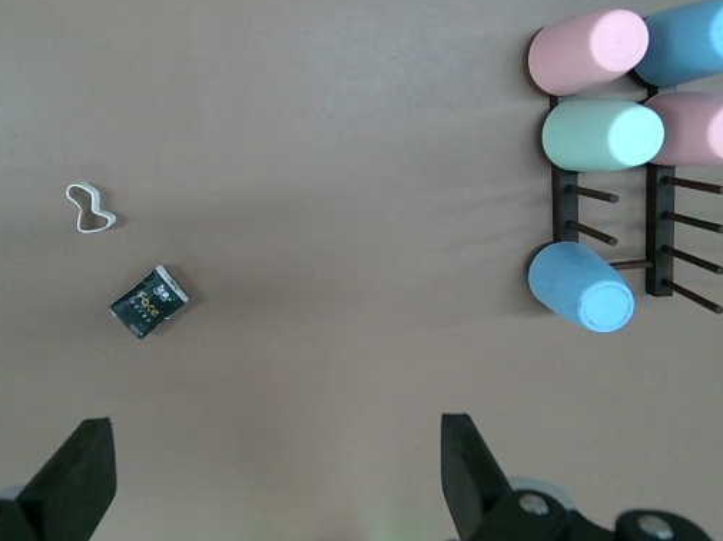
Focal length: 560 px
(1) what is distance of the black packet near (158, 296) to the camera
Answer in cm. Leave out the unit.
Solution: 64.3
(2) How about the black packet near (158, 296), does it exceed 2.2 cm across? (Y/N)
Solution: Y
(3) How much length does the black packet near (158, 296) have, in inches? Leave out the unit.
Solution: 3.2
